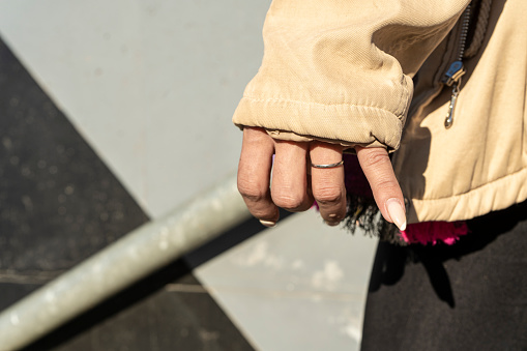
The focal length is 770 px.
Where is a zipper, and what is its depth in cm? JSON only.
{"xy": [457, 69], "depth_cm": 47.5}
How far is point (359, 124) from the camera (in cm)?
40.3
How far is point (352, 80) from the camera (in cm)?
41.1
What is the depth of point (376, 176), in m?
0.407
